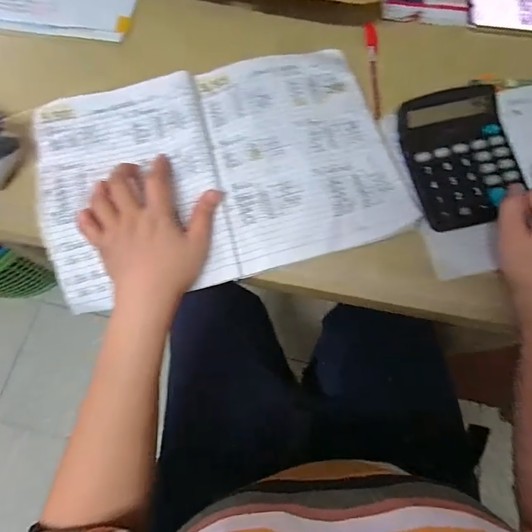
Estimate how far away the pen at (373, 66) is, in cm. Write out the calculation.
Edge pixels: (369, 22), (379, 119)
Real span across the view ≈ 11.8 cm
Span in pixels = √((379 - 369)² + (119 - 22)²) = 98 px
Focal length ≈ 390 px
Depth = focal length · real span / span in pixels = 390 · 11.8 / 98 = 47.0 cm
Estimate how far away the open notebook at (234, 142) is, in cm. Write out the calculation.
Edge pixels: (37, 219), (382, 136)
Real span across the view ≈ 38.5 cm
Span in pixels = √((382 - 37)² + (219 - 136)²) = 355 px
Depth = focal length · real span / span in pixels = 390 · 38.5 / 355 = 42.3 cm
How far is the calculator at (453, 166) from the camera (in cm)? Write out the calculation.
Edge pixels: (439, 91), (481, 224)
Real span across the view ≈ 14.6 cm
Span in pixels = √((481 - 439)² + (224 - 91)²) = 139 px
Depth = focal length · real span / span in pixels = 390 · 14.6 / 139 = 41.0 cm
